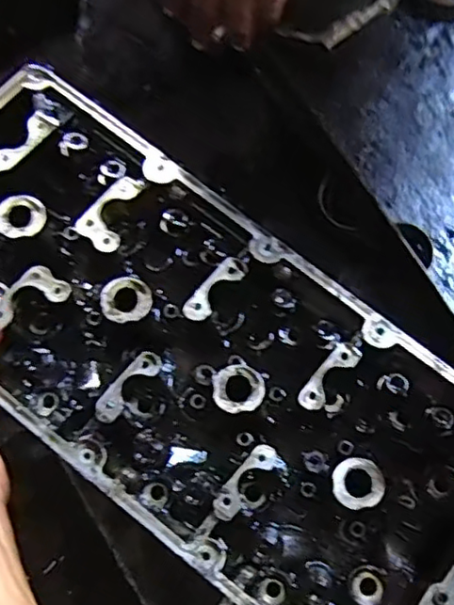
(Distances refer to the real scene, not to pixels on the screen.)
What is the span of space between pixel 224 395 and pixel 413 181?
0.330m

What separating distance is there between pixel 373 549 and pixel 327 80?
467mm

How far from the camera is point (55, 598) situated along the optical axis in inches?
19.38

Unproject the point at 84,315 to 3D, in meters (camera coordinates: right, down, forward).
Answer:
(-0.114, 0.013, 0.503)

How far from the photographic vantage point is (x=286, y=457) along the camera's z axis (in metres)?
0.459

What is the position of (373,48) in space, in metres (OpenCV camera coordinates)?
(0.153, -0.258, 0.685)

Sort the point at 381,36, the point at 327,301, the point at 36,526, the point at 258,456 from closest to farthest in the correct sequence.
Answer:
1. the point at 258,456
2. the point at 327,301
3. the point at 36,526
4. the point at 381,36

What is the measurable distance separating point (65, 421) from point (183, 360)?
10.5 cm

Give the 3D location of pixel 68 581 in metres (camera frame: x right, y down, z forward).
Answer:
(-0.136, 0.238, 0.502)

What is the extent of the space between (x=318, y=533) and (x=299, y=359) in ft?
0.437

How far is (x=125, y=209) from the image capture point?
501mm

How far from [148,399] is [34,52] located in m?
0.433

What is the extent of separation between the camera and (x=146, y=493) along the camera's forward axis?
0.425m

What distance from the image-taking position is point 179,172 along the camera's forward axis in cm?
50.0

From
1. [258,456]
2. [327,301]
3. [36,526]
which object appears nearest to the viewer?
[258,456]

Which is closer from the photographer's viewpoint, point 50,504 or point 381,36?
point 50,504

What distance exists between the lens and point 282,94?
24.17 inches

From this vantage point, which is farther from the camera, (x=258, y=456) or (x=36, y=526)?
(x=36, y=526)

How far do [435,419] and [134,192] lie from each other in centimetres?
28.5

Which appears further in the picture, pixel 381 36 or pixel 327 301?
pixel 381 36

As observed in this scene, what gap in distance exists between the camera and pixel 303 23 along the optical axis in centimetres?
67.8

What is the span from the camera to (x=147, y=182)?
1.634ft

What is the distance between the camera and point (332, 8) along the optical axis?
0.680m
